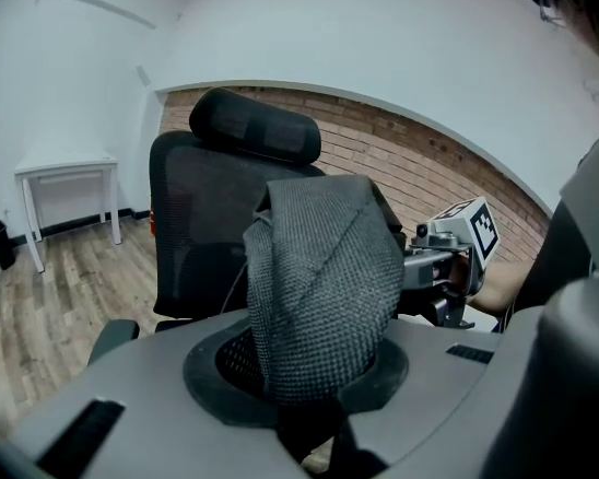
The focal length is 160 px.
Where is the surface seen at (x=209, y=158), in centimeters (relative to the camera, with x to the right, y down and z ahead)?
(-23.1, -20.8, 35.7)

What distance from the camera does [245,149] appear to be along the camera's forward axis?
386 mm

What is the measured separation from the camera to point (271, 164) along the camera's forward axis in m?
0.432

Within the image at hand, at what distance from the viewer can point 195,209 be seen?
376 mm

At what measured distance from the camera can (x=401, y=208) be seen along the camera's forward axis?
81.8 cm

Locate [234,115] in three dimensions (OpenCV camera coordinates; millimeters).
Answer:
(-161, -311, 329)

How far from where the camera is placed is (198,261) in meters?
0.410

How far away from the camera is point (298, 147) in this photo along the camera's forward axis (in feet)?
1.364

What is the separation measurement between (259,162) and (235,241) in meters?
0.233

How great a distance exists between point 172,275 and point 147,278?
95.2 centimetres

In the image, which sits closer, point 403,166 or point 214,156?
point 214,156

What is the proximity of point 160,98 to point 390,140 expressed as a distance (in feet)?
6.603

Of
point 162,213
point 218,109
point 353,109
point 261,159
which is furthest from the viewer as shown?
point 353,109

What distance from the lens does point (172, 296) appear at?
1.269ft

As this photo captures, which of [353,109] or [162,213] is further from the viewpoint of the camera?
[353,109]

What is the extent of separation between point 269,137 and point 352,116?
0.633m

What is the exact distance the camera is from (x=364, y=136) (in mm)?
753

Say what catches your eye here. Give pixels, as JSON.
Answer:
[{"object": "woven bag", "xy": [319, 284]}]
